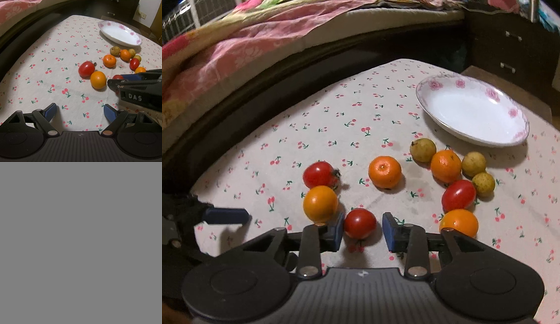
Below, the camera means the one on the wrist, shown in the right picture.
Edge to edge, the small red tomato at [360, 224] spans 2.4 centimeters.
